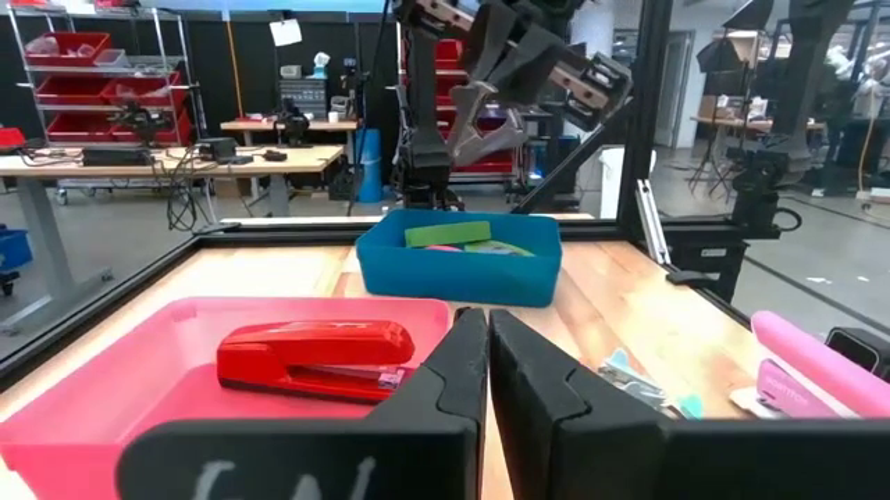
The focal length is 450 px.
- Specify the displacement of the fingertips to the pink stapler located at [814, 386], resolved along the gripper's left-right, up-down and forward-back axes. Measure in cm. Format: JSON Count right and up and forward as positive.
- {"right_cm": 24.1, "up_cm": -13.5, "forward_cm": 16.2}
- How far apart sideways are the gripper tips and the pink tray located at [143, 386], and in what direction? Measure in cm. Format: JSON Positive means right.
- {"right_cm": -25.5}
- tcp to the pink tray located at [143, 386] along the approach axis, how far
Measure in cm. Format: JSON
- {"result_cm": 20.2}
